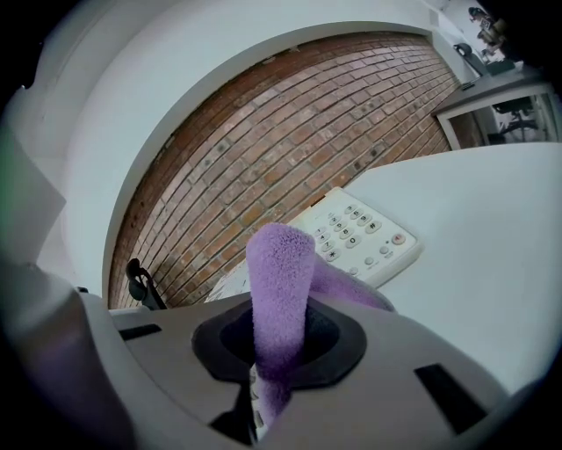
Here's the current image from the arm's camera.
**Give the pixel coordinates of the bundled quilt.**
I don't see a bundled quilt.

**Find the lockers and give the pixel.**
I'd need a view that shows the lockers, and this one doesn't.

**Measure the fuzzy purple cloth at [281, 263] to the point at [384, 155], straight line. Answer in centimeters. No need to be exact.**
Somewhere around 69 centimetres.

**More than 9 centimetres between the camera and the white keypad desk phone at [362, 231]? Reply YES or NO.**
YES.

